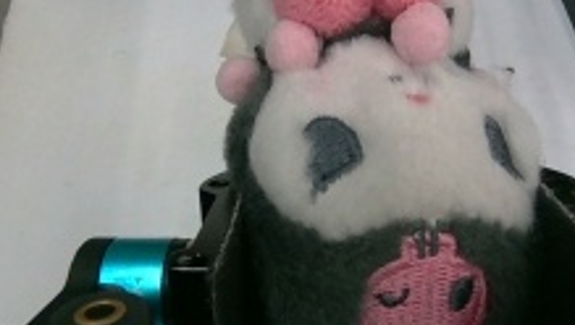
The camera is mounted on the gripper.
Measured in 3D, the distance from the surface at (358, 216) to the surface at (11, 19) is 30.0 cm.
The distance between the camera and the surface at (185, 74) comes out to 29.0 cm.
The distance separating the surface at (156, 273) and the surface at (185, 74) is roughly 22.5 cm.
